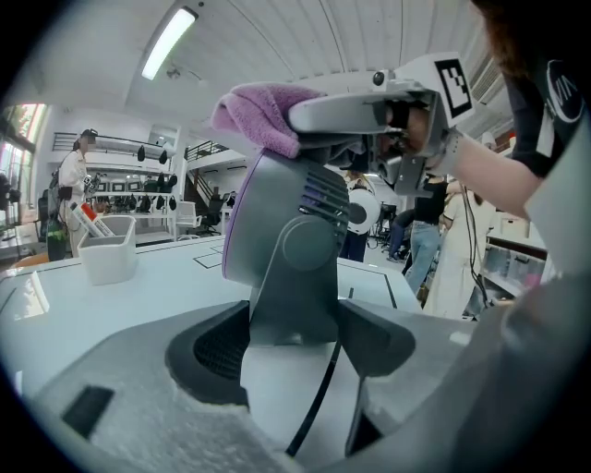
Can you estimate how far the point at (237, 223) is from the cloth at (263, 115) in centimetres? A rough figure will do. 9 centimetres
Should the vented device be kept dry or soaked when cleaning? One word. Dry
What depth does the camera see the point at (234, 236) at in centimetres? A rough figure will do. 9 centimetres
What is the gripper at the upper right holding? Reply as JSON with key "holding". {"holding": "purple cloth"}
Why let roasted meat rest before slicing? Resting helps the meat keep its juices when it is cut.
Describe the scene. A fisheye view shows a white table in a bright, busy workshop, with a dark grey vented device on a stand up close and a purple cloth pressed against its top by a hand-held gripper. A white bin with packets in it sits on the left of the table. Several people, shelves and a staircase are visible in the background.
What depth would a depth sensor at the camera report for the cloth at (263, 115) in centimetres? A rough figure will do. 9 centimetres
